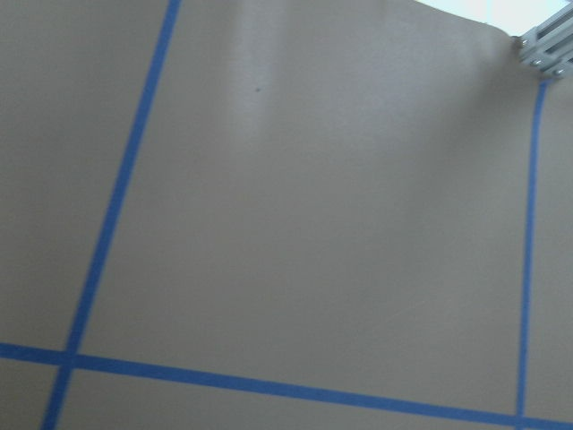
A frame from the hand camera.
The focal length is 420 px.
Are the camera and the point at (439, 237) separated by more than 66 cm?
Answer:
nope
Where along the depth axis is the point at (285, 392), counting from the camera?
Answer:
~33.8 cm
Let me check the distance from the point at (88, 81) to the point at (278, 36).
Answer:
~17.2 cm
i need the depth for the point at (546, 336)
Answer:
~41.5 cm
